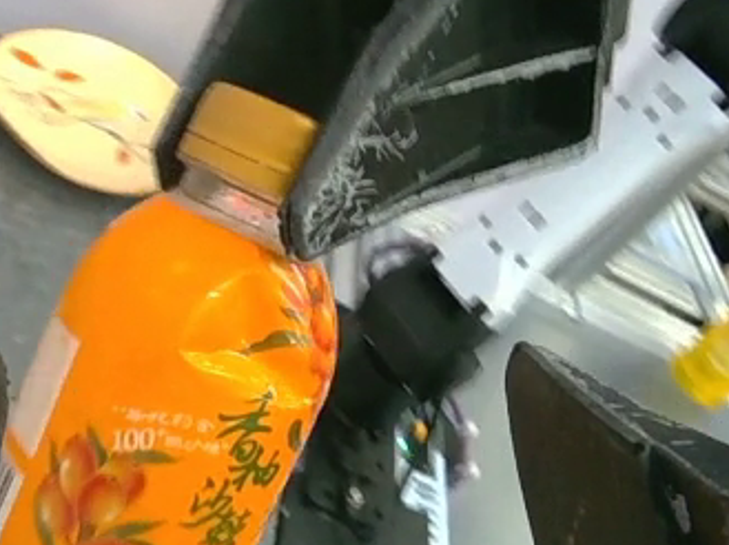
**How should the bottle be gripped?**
Gently, so it isn't crushed.

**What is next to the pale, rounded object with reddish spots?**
The capped end of the orange bottle is next to it.

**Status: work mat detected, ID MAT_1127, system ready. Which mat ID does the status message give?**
MAT_1127

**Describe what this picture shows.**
A close-up from a gripper camera shows dark, scuffed jaws by an orange bottle with a yellow cap, with white and black robot parts in the background.

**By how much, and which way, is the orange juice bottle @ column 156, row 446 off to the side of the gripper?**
left by 0.8 inches

